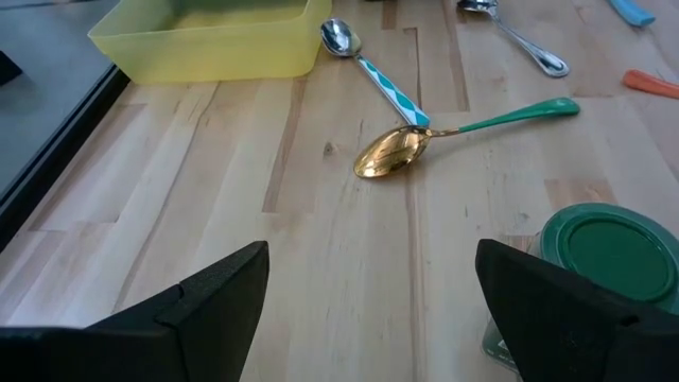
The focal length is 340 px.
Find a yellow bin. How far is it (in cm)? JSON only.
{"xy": [171, 40], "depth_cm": 36.0}
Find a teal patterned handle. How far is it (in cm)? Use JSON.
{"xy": [414, 115], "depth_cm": 30.3}
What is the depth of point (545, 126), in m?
0.29
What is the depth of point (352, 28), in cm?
42.8
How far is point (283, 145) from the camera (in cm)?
32.1
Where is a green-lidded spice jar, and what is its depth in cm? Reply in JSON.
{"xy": [599, 240], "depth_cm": 11.7}
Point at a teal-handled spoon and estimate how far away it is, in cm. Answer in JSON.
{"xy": [393, 152], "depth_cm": 28.1}
